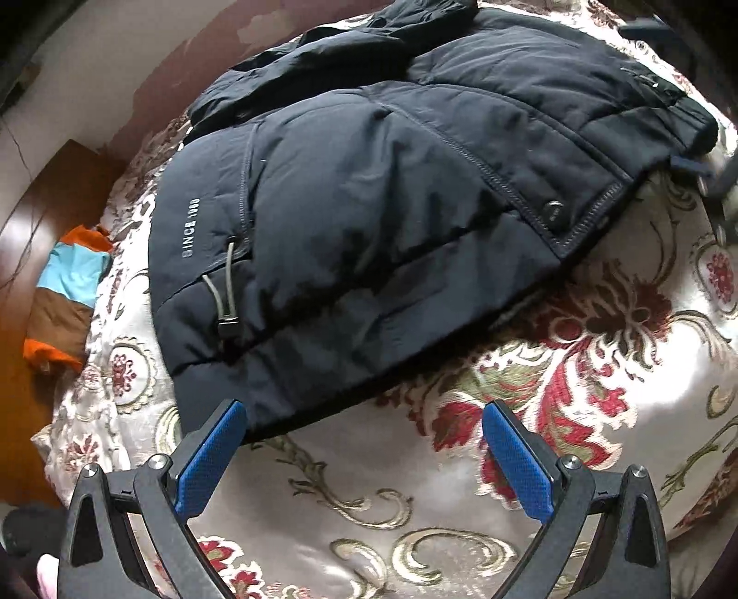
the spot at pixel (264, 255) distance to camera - 12.9 cm
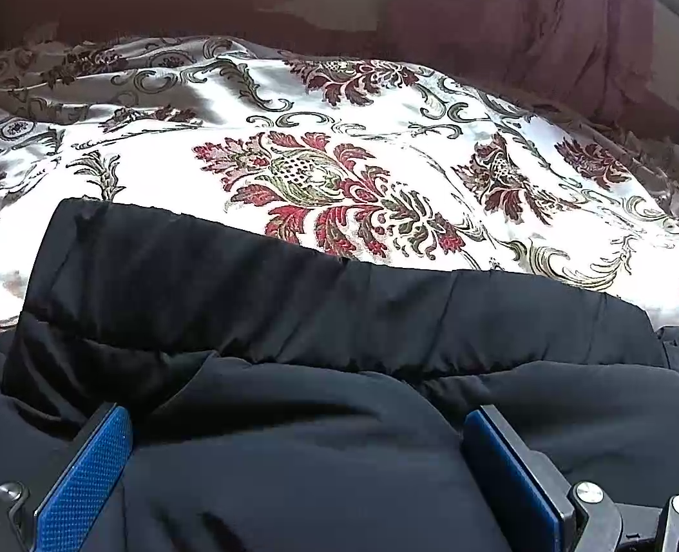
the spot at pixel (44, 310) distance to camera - 10.6 cm
